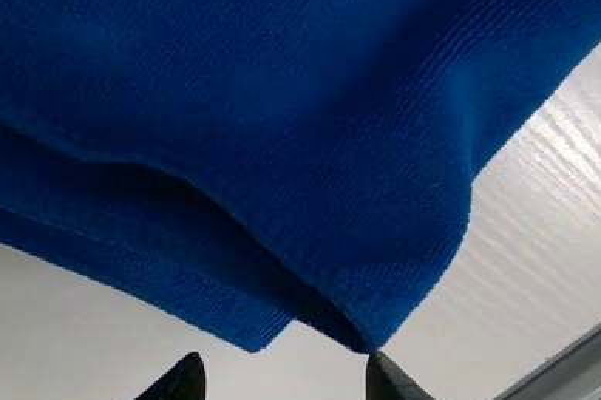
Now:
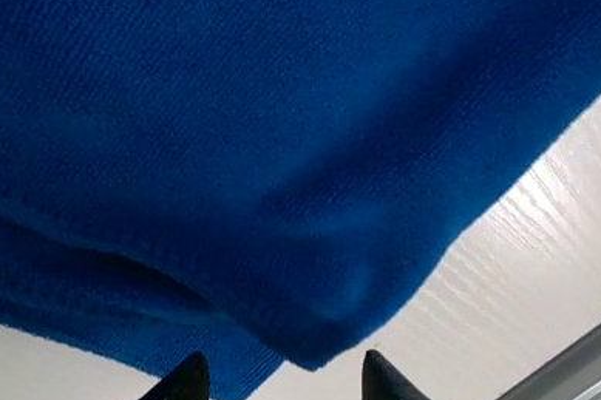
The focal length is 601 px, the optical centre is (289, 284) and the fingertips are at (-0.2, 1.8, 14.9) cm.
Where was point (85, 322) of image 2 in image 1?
[105, 251]
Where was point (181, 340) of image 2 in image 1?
[200, 280]
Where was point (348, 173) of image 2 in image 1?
[362, 100]
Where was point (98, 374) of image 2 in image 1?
[119, 313]
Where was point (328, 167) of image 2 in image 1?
[344, 91]
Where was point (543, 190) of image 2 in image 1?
[581, 131]
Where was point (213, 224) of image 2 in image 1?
[226, 150]
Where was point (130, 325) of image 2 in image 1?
[149, 258]
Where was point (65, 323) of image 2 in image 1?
[85, 253]
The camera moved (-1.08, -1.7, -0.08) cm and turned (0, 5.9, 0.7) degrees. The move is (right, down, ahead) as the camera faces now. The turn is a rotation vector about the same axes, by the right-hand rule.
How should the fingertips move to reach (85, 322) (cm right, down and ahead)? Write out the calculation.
Match in image 1: (105, 251)
Lens distortion: small
Without the rotation = (105, 251) rotated by (0, -5.9, -0.7) degrees = (34, 252)
Shift in y = 252 − 322 = -70 px
Pixels from centre = 252 − 284 = -32 px
Depth = (focal length × move down − pixels from centre × move ahead) ÷ shift = (601 × (-1.7) − (-32) × (-0.08)) ÷ (-70) = (-1021.7 − 2.56) ÷ (-70) = -1024.26 ÷ (-70) = 14.6 cm
Right of the camera = (x − centre x) × depth ÷ focal length = (85 − 289) × 14.6 ÷ 601 = -5.0 cm
Down from the camera = (y − centre y) × depth ÷ focal length = (322 − 284) × 14.6 ÷ 601 = 0.9 cm
Offset = (right, down, depth) − fingertips = (-5.0, 0.9, 14.6) − (-0.2, 1.8, 14.9) = (-4.8, -0.9, -0.3) cm
Between the fingers? maybe
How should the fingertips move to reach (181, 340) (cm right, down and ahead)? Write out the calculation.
Match in image 1: (200, 280)
Lens distortion: small
Without the rotation = (200, 280) rotated by (0, -5.9, -0.7) degrees = (136, 281)
Shift in y = 281 − 340 = -59 px
Pixels from centre = 281 − 284 = -3 px
Depth = (focal length × move down − pixels from centre × move ahead) ÷ shift = (601 × (-1.7) − (-3) × (-0.08)) ÷ (-59) = (-1021.7 − 0.24) ÷ (-59) = -1021.94 ÷ (-59) = 17.3 cm
Right of the camera = (x − centre x) × depth ÷ focal length = (181 − 289) × 17.3 ÷ 601 = -3.1 cm
Down from the camera = (y − centre y) × depth ÷ focal length = (340 − 284) × 17.3 ÷ 601 = 1.6 cm
Offset = (right, down, depth) − fingertips = (-3.1, 1.6, 17.3) − (-0.2, 1.8, 14.9) = (-2.9, -0.2, 2.4) cm
Between the fingers? no
